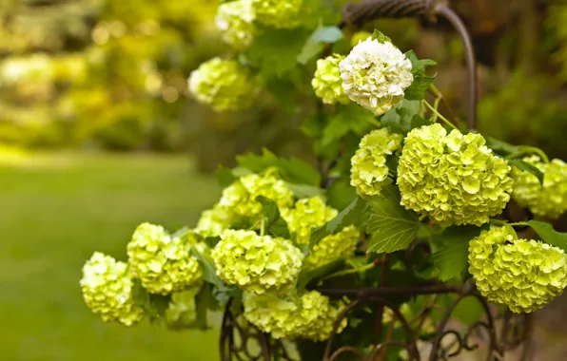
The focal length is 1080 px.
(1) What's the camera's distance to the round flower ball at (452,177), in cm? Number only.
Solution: 70.3
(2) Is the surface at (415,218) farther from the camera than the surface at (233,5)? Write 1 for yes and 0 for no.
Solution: 0
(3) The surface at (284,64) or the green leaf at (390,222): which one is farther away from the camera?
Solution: surface at (284,64)
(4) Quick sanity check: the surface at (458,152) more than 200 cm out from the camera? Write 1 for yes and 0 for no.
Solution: 0
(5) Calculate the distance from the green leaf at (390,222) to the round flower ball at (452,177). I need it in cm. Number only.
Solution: 7.1
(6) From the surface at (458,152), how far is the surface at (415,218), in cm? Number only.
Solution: 8.0
